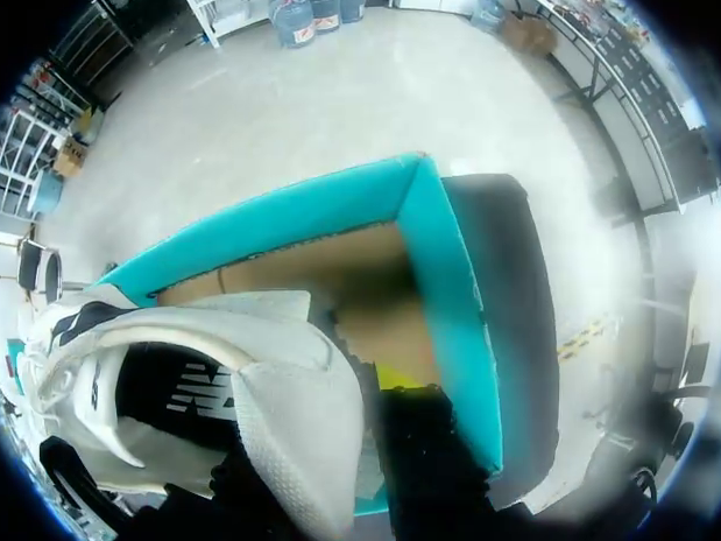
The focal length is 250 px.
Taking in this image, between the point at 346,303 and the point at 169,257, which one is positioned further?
the point at 346,303

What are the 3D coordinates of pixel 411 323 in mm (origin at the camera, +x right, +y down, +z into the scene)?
(64, 66, 297)

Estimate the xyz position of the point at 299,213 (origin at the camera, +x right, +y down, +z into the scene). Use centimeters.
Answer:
(-5.1, -4.8, 19.9)

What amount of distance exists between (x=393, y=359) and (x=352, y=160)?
0.895ft

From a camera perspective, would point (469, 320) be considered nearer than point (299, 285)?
Yes

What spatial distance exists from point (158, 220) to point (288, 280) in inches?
10.82

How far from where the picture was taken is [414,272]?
29.9 centimetres

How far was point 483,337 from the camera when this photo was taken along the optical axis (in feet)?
0.505

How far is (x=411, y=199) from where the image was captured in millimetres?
220

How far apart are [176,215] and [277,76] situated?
31.1cm

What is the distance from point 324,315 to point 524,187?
37.2cm

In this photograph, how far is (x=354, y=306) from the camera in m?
0.299

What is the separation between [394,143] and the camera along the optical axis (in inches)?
12.77

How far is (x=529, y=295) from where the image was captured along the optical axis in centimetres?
30.9

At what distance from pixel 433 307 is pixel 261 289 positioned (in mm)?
213

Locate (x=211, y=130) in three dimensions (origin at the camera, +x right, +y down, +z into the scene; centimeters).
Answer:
(-26.3, -25.1, 32.5)

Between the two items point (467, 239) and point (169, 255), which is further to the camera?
point (467, 239)

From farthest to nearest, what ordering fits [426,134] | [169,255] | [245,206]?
[426,134] → [169,255] → [245,206]

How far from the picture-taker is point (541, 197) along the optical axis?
0.323m

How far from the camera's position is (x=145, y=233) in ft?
1.022

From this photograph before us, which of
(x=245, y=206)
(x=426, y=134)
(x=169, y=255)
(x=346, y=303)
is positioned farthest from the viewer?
(x=426, y=134)

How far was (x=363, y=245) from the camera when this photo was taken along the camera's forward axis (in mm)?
304

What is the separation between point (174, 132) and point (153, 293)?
1.045 ft
